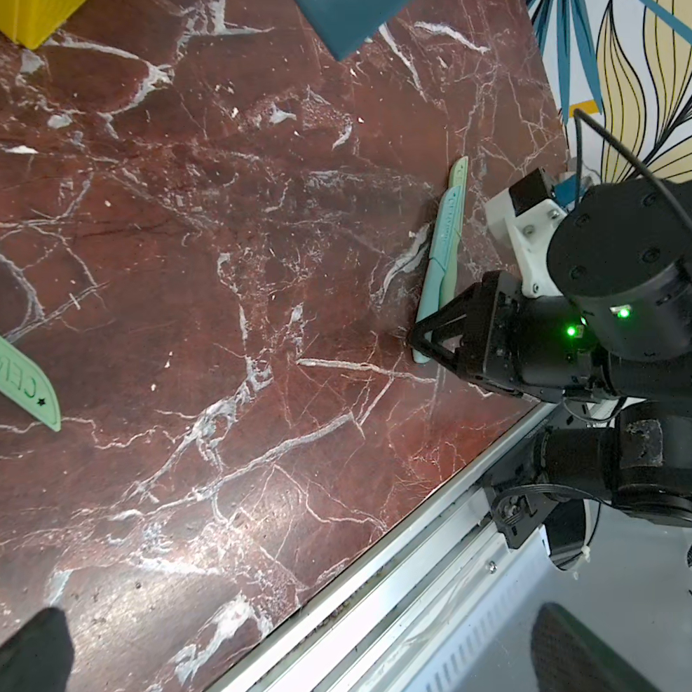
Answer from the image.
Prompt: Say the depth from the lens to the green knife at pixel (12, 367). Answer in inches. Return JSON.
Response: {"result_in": 9.1}

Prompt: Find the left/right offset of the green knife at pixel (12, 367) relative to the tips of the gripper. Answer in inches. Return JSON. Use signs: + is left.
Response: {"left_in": 5.5}

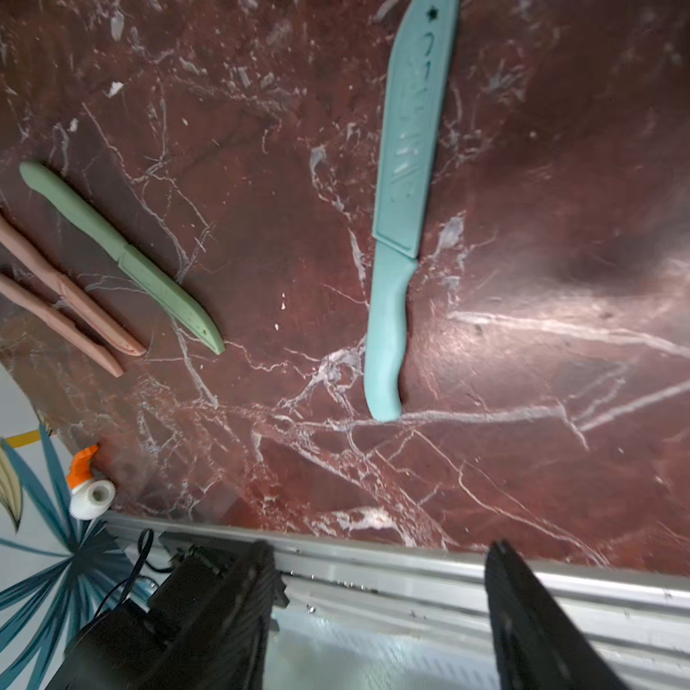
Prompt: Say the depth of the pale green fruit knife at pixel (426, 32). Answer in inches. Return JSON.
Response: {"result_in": 4.8}

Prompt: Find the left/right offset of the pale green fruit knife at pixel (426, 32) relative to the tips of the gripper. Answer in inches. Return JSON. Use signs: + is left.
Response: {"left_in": -0.6}

